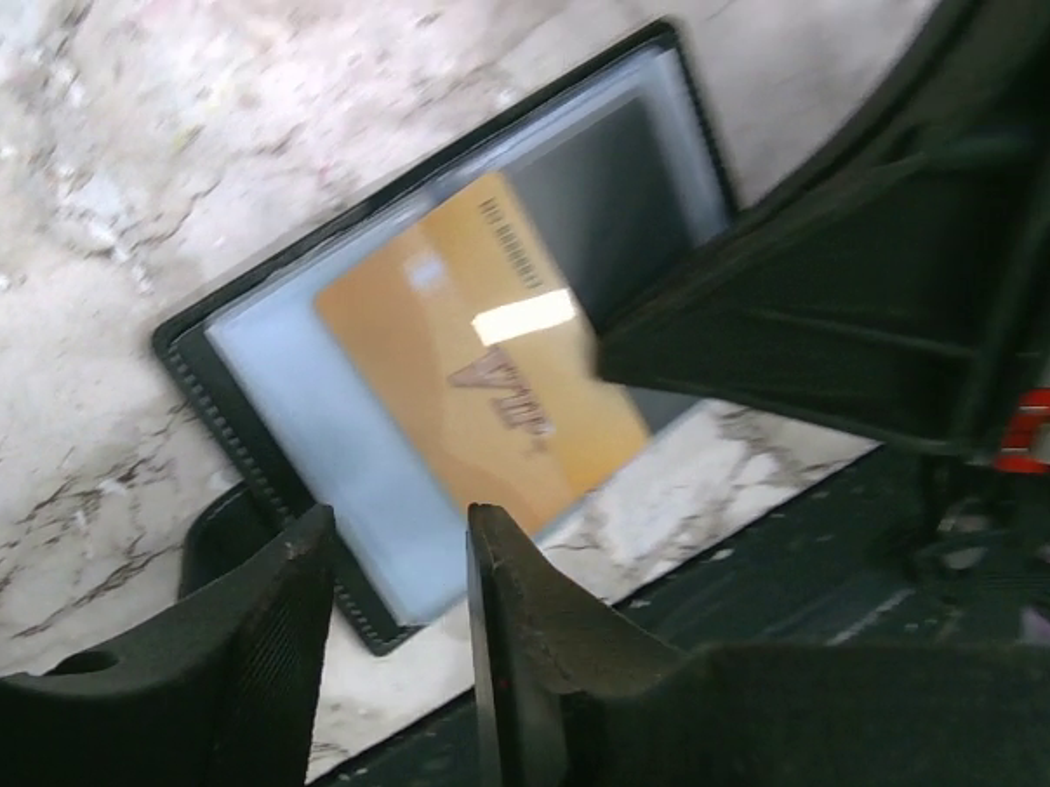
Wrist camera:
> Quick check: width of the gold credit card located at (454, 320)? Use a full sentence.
The width across the gold credit card located at (454, 320) works out to 5.5 cm.
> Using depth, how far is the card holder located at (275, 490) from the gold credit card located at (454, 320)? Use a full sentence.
A string stretched from the card holder located at (275, 490) to the gold credit card located at (454, 320) would measure 5.9 cm.
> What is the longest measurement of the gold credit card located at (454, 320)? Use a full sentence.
Measured end to end, the gold credit card located at (454, 320) is approximately 8.4 cm.
